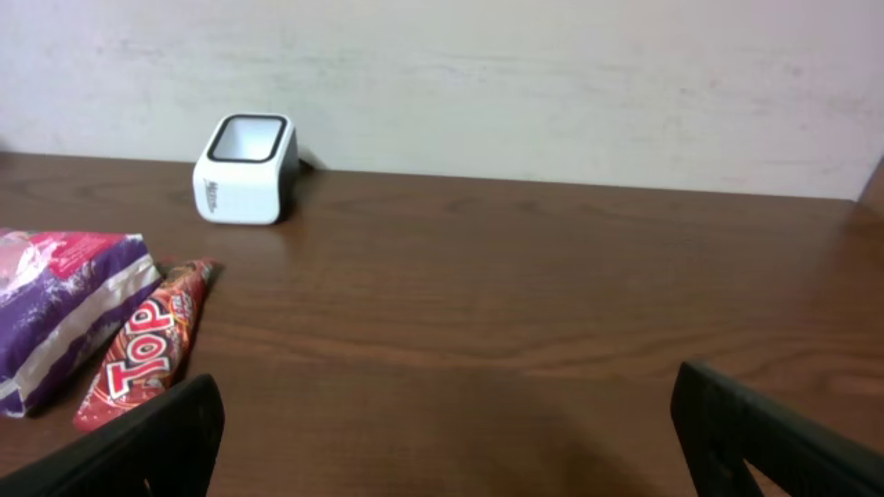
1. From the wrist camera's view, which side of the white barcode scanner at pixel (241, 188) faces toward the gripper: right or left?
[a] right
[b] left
[a]
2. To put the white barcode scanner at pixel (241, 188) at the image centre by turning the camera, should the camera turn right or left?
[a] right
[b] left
[b]
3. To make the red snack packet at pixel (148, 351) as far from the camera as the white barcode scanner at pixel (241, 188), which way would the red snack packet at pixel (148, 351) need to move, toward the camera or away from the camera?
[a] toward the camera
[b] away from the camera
[b]
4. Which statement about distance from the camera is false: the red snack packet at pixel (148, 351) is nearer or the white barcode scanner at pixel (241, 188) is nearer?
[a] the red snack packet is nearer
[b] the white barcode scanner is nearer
[b]
